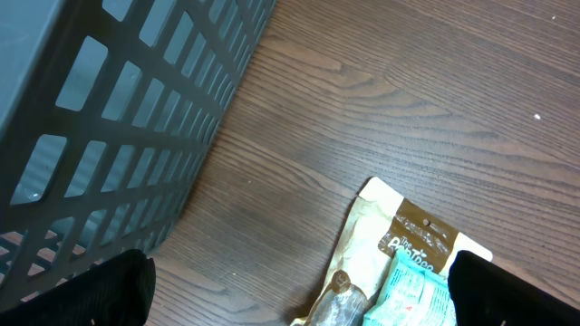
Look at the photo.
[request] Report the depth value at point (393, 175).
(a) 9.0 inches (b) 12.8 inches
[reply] b
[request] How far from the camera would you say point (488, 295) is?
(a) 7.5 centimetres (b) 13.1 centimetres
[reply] a
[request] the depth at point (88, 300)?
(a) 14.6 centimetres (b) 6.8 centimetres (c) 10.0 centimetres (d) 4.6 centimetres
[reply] b
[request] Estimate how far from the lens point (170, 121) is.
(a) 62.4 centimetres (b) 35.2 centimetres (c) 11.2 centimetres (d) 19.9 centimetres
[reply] d
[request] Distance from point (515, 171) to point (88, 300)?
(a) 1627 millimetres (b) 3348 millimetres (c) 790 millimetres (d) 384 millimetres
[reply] d
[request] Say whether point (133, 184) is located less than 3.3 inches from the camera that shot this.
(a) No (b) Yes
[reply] a
